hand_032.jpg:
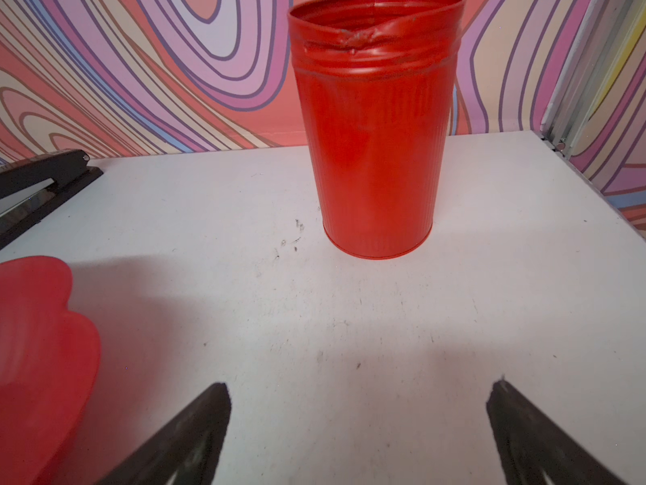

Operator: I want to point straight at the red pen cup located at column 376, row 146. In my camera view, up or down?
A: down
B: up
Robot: B
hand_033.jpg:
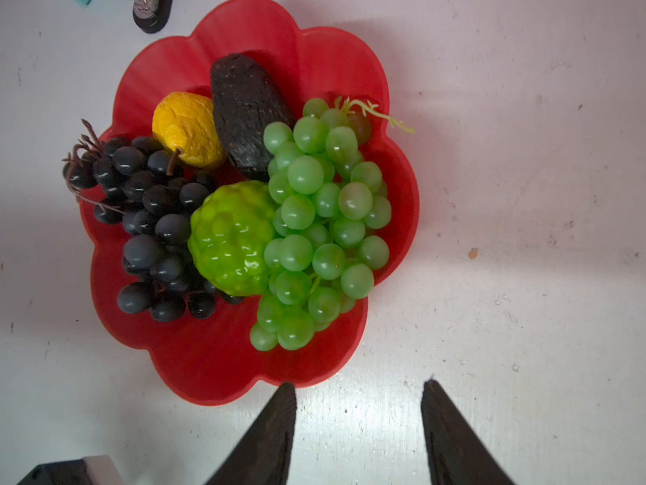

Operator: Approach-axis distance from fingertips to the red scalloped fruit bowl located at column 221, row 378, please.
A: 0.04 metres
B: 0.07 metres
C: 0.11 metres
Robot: B
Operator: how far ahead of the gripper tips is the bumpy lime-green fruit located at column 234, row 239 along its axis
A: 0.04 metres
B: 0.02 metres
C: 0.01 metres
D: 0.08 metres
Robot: D
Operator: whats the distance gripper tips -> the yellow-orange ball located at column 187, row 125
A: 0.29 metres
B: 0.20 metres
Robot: B
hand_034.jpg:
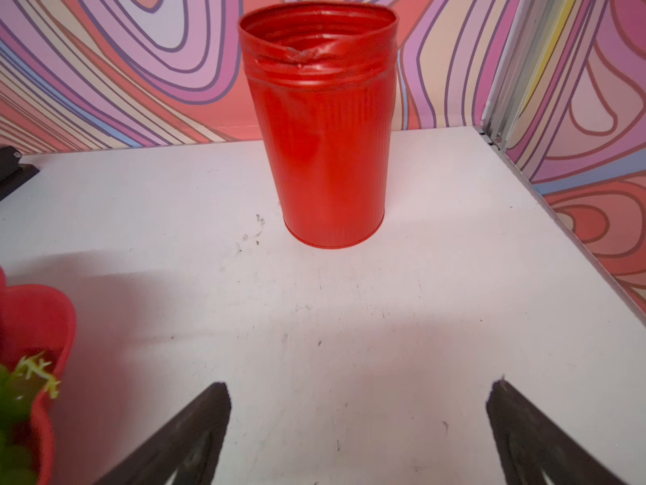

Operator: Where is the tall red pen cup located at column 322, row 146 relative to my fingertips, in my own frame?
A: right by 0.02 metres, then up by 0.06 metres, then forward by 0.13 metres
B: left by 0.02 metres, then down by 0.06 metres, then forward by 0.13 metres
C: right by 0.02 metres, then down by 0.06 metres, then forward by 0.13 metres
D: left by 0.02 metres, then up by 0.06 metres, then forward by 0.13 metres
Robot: D
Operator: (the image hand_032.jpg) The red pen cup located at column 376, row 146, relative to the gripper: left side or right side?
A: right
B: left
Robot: A
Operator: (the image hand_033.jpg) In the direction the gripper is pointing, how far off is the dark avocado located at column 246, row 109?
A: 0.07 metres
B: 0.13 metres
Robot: B
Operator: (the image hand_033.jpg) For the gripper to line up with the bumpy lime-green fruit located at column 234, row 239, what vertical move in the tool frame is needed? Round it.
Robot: up by 0.02 metres
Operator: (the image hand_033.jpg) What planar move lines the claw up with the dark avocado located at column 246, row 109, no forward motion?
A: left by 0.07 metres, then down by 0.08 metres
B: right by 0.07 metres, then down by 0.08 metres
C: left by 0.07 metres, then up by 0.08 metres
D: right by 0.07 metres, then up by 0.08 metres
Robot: C
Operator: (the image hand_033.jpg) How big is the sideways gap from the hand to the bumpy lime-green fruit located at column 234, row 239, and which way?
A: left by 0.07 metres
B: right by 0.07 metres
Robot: A
